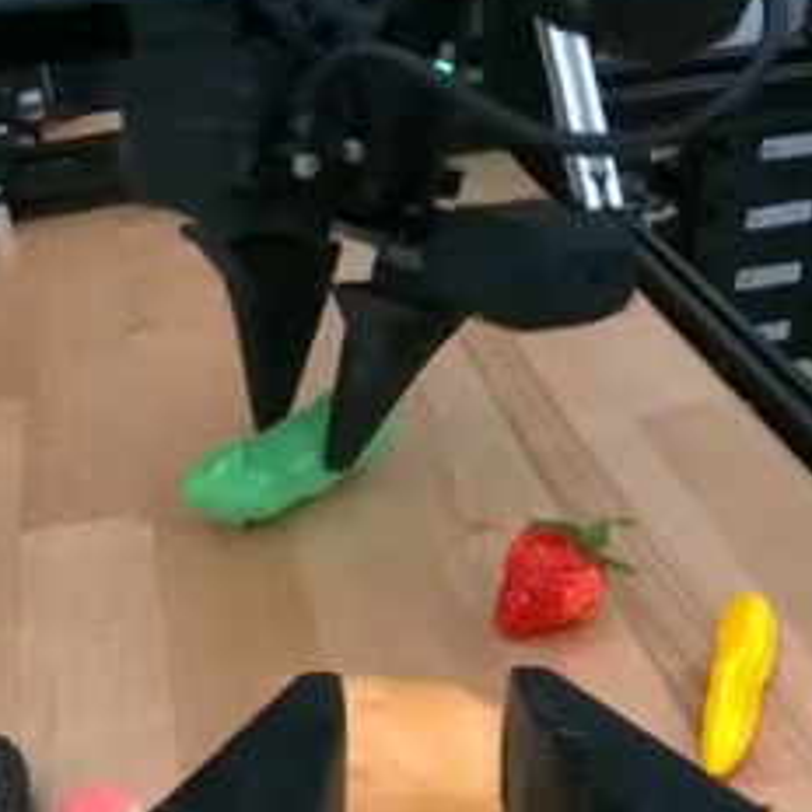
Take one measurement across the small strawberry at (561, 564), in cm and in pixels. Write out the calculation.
Actual size: about 3.1 cm
Edge pixels: (561, 523), (561, 628)
Apparent size = 628 - 523 = 105 px
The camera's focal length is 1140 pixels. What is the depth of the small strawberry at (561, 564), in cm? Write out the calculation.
Depth = focal length * actual size / apparent size = 1140 * 3.1 / 105 = 33.7 cm
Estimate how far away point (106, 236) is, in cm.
62.3
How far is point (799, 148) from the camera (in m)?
0.696
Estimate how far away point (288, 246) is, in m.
0.387
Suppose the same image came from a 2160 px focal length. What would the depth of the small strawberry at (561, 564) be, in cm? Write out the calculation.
Depth = focal length * actual size / apparent size = 2160 * 3.1 / 105 = 63.8 cm
